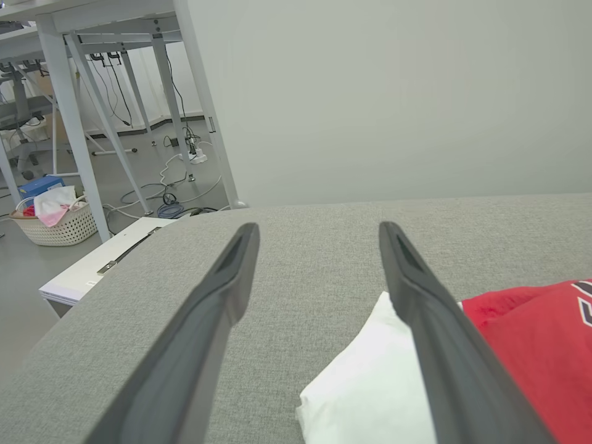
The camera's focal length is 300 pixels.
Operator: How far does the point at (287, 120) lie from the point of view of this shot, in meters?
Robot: Approximately 0.638 meters.
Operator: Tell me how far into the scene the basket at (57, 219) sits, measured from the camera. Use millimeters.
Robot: Roughly 1142 millimeters from the viewpoint.
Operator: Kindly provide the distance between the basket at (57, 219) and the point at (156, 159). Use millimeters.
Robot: It comes to 1109 millimeters.
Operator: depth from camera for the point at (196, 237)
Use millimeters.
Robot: The point at (196, 237) sits about 428 millimeters away.
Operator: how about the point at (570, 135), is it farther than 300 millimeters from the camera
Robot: yes
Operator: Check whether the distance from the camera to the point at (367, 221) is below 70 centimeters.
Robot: yes
